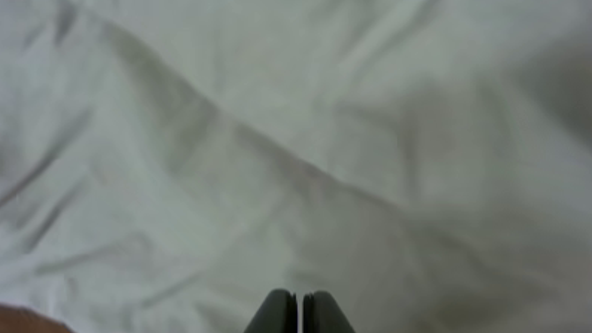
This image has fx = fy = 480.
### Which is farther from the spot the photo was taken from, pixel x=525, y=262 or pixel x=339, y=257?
pixel x=339, y=257

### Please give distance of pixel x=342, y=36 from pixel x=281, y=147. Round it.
0.06 metres

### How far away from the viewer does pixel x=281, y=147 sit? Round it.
0.23 metres

